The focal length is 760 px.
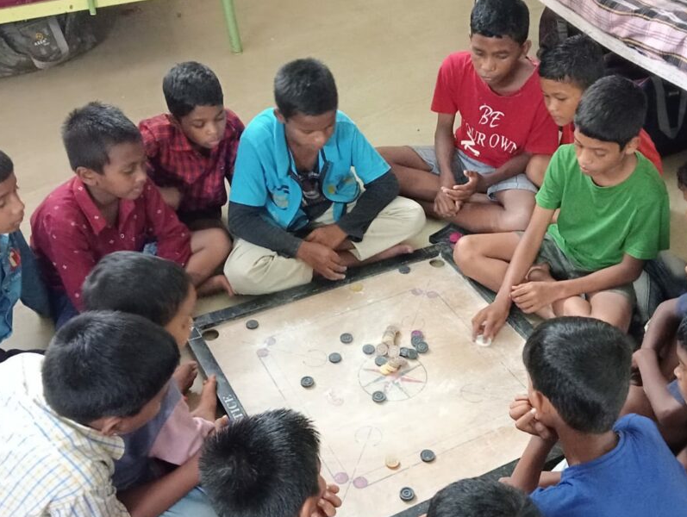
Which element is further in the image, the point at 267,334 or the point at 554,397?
the point at 267,334

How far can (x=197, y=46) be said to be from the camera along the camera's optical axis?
392 centimetres

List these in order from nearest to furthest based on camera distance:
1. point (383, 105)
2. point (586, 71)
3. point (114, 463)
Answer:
1. point (114, 463)
2. point (586, 71)
3. point (383, 105)

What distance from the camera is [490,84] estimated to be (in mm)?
2480

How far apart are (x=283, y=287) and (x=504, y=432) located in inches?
32.2

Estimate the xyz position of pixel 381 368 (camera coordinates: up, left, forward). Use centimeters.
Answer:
(-30, -10, 202)

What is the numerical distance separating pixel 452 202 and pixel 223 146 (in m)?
0.76

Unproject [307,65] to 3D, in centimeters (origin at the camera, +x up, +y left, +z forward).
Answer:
(51, 9, 206)

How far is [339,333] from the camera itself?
2.15 m

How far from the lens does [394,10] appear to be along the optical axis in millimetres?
4242

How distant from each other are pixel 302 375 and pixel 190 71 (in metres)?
0.92

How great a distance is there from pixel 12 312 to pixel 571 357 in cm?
164

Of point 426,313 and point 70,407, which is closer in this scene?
point 70,407

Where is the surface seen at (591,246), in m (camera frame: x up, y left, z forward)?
(0.03, -0.72, 2.16)

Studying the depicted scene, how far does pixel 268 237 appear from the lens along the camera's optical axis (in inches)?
88.9

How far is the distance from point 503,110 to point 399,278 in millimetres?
665

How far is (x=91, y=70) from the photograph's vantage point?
12.2ft

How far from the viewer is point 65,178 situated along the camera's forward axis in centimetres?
295

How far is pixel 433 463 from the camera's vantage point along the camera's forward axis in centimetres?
179

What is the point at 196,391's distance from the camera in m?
2.05

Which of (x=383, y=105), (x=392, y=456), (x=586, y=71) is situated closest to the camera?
(x=392, y=456)

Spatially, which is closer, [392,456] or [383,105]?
[392,456]

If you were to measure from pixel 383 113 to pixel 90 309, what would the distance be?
6.42ft
